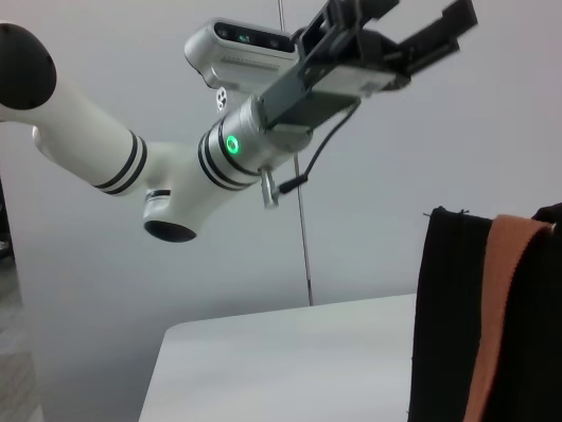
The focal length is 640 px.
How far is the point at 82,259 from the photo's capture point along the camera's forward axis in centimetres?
84.2

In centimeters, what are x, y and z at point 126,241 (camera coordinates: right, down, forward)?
(-20.3, 4.0, 84.1)

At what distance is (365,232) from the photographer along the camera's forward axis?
854 mm

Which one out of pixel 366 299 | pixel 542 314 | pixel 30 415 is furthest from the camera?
pixel 30 415

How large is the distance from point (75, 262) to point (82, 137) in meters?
0.40

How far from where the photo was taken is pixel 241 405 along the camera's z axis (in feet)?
1.87

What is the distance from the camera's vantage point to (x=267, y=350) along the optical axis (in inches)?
27.18

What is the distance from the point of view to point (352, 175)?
84.0cm

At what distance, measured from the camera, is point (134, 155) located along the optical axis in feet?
1.72

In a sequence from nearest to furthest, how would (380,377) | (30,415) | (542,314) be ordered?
(542,314)
(380,377)
(30,415)

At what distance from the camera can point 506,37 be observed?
82.3cm

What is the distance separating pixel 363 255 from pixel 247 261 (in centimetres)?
15.4

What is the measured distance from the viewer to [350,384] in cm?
59.3

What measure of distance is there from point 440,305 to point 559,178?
0.61m

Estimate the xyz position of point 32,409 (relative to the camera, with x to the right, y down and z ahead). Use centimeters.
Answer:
(-84.7, 67.8, 219.9)

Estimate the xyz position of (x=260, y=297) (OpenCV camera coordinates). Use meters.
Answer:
(-0.028, 0.116, 0.862)

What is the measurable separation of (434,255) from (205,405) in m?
0.33

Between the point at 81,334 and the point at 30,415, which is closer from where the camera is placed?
the point at 81,334

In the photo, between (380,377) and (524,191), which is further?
(524,191)

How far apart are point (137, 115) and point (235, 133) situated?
14.05 inches

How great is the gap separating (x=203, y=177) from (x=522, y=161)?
0.50 metres

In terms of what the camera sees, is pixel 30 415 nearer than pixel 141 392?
No

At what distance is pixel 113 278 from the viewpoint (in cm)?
84.9
